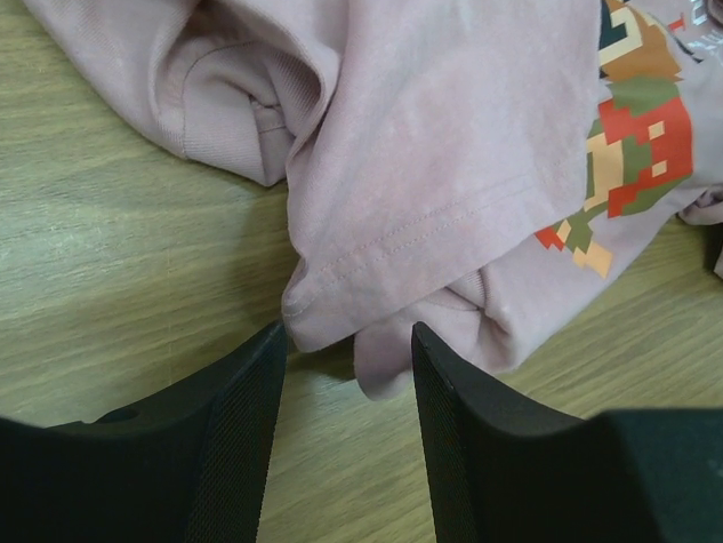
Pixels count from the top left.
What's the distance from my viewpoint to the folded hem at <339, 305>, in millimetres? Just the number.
151
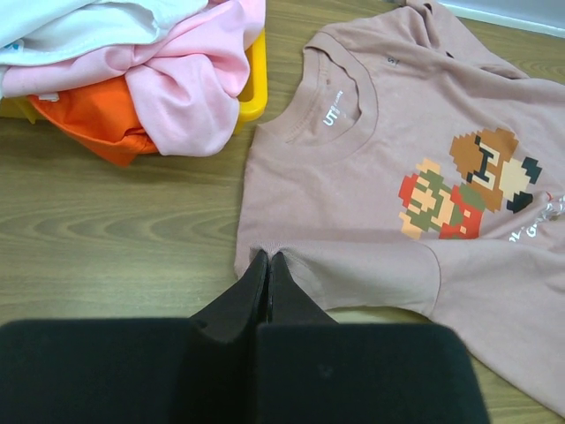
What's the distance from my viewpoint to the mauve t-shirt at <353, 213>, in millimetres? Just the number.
340
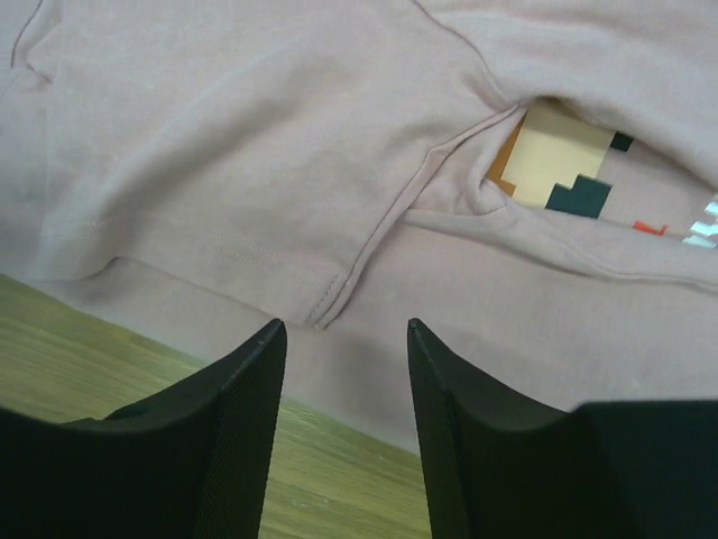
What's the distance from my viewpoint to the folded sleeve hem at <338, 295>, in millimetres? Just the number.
192
